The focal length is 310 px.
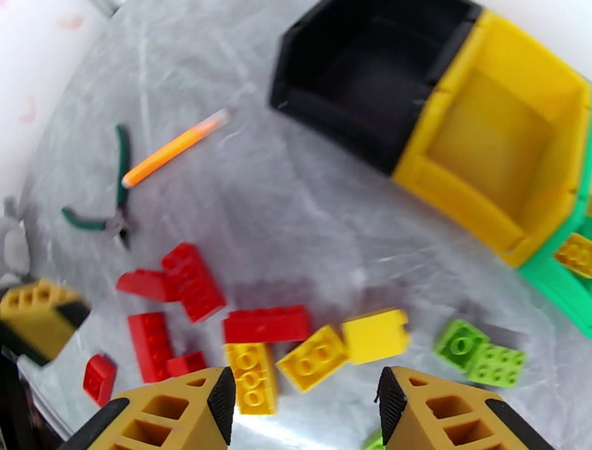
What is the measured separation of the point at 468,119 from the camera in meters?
0.242

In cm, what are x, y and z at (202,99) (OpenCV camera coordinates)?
(-10.9, -13.5, 30.0)

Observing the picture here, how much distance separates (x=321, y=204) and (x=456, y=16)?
0.219m

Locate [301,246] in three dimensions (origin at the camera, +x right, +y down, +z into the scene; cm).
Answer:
(-0.2, 1.6, 25.4)

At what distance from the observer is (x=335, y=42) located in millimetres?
252

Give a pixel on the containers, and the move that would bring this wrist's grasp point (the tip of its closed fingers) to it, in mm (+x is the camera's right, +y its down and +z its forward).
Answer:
[458, 203], offset (105, -65, 109)

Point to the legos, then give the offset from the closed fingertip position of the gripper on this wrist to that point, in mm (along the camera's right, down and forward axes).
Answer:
(268, 323), offset (-28, 20, 126)

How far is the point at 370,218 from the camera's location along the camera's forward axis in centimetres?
24.7

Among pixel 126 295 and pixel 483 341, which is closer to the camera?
pixel 483 341

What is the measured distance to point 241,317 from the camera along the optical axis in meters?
0.221

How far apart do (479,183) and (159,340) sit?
312 mm

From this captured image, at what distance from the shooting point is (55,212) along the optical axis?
0.324 metres

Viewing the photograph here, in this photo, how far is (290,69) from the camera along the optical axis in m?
0.226

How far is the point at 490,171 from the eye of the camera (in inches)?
9.10

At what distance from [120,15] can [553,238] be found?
69.0cm

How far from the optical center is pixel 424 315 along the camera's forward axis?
0.742 feet

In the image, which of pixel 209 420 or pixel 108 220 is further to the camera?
pixel 108 220

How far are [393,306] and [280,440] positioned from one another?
156 millimetres
